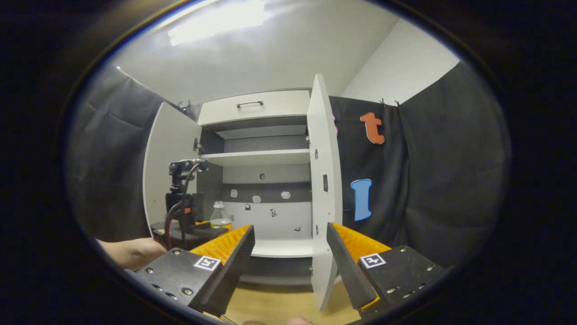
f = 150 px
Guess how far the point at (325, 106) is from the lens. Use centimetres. Estimated at 26.3 cm.
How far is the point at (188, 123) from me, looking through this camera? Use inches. The camera is 16.4 in from the point at (188, 123).
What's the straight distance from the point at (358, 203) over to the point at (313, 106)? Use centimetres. 73.6 cm or so.
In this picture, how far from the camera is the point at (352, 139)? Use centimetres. 87.0 cm.
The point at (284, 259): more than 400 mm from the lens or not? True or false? true
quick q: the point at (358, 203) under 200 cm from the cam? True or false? true
